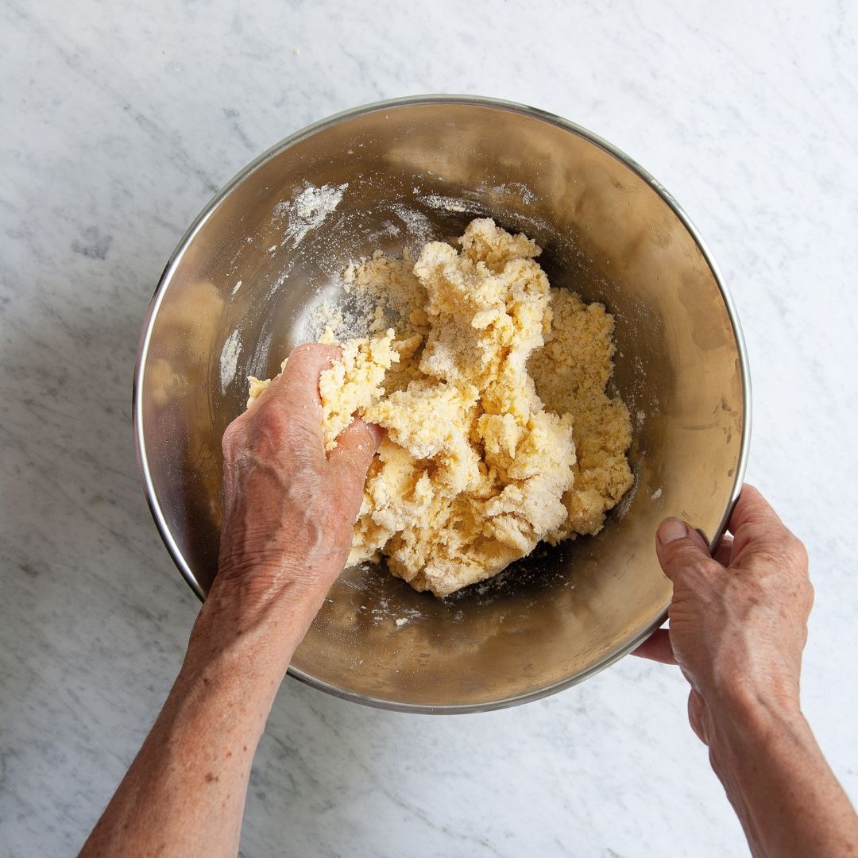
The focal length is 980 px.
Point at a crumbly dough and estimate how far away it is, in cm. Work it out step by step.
Pixel: (475, 409)
Edges: (468, 226), (485, 577)
Span in the image = sqrt((485 - 468)^2 + (577 - 226)^2) = 351 px
Real span: about 20.3 cm
Distance = focal length * real span / span in the image = 980 * 20.3 / 351 = 56.7 cm
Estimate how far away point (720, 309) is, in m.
0.498
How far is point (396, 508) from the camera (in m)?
0.561
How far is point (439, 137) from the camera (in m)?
0.548
